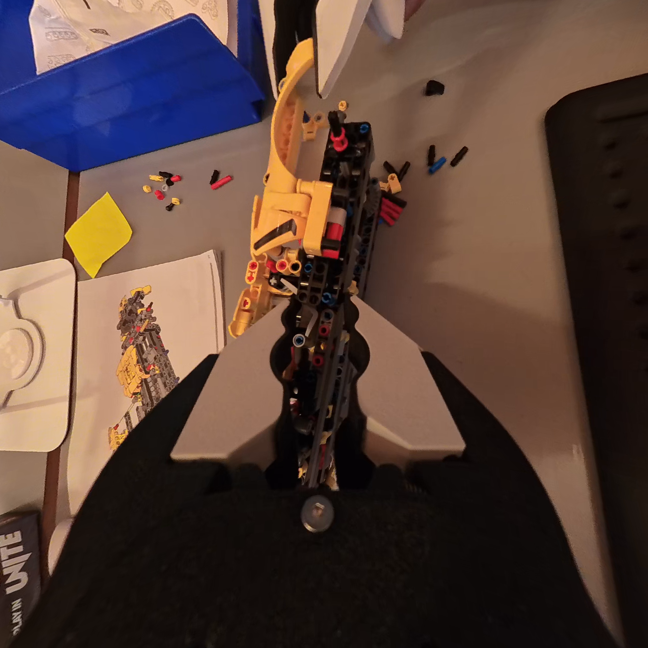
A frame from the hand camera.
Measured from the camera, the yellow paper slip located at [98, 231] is 12.8 inches away.
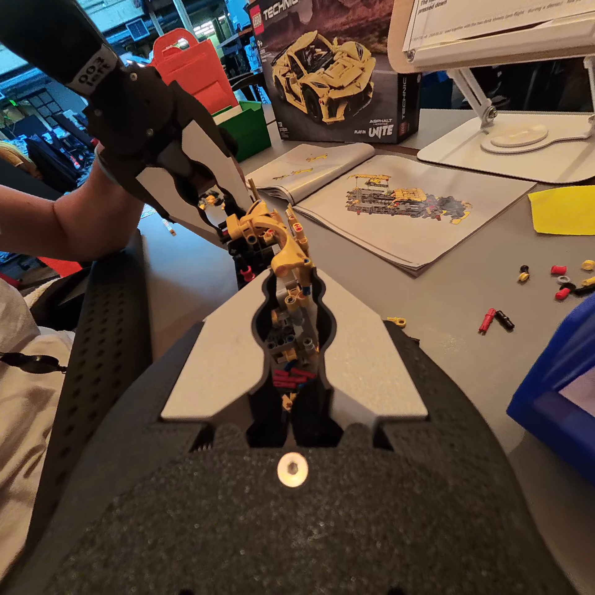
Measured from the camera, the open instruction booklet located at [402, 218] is 12.8 inches away.
